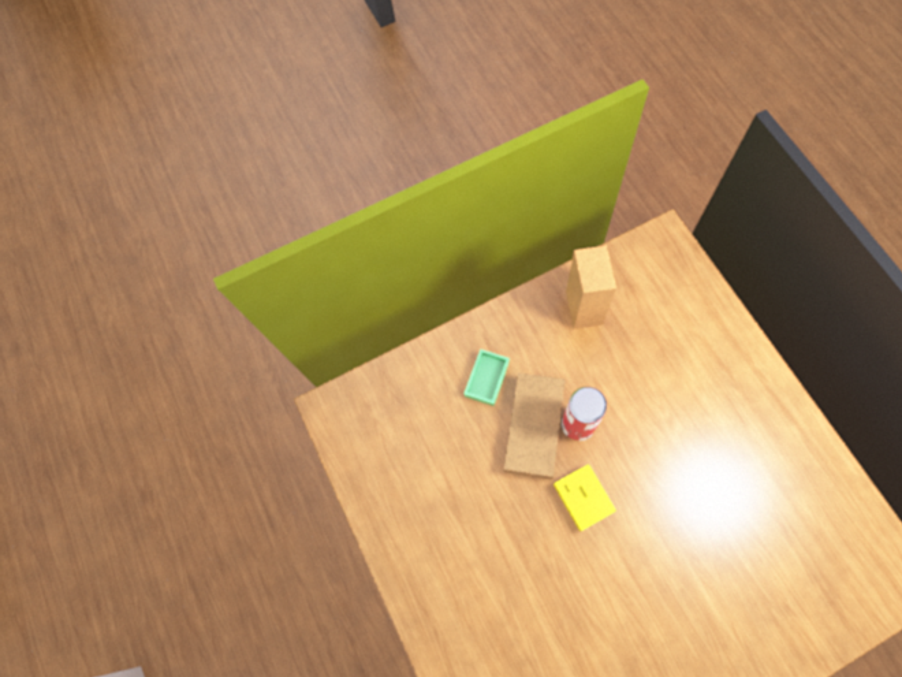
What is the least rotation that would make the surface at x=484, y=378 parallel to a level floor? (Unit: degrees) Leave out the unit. 1
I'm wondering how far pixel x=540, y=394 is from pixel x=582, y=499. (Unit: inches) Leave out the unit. 6.8
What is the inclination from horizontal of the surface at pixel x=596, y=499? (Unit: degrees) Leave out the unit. 0
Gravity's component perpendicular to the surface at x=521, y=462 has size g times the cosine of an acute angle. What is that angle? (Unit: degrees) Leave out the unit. 1
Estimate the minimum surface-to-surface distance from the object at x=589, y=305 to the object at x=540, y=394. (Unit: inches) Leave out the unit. 3.8
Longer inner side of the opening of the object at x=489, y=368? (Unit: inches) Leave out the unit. 2.8
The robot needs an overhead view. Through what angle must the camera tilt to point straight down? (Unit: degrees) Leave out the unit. 21
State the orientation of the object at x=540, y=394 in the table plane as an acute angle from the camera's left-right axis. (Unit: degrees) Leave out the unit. 80
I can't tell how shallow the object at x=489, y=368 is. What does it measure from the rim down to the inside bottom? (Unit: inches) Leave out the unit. 0.6
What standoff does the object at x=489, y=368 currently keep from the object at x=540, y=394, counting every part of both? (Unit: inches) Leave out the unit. 0.8
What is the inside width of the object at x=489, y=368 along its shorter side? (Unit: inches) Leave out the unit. 1.6
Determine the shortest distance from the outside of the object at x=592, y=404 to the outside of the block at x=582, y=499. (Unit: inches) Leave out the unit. 1.6
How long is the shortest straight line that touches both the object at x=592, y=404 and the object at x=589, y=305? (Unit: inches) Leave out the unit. 5.3
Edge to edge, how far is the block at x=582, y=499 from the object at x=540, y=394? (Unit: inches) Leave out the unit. 0.3
